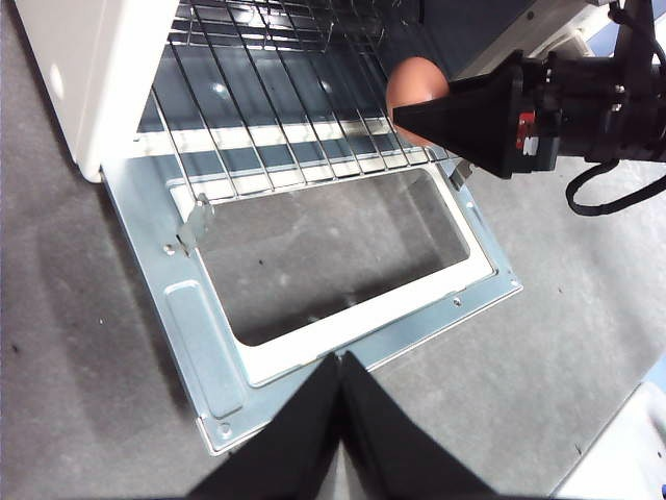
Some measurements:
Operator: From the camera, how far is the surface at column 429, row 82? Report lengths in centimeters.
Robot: 32.3 centimeters
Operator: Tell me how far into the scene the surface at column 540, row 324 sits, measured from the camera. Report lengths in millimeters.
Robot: 475 millimeters
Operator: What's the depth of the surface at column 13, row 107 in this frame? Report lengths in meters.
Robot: 0.284 meters
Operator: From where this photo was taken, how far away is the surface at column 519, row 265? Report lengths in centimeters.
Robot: 49.9 centimeters
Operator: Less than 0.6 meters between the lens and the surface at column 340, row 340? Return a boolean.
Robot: true
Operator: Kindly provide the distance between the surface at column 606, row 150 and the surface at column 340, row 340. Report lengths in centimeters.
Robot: 19.5 centimeters
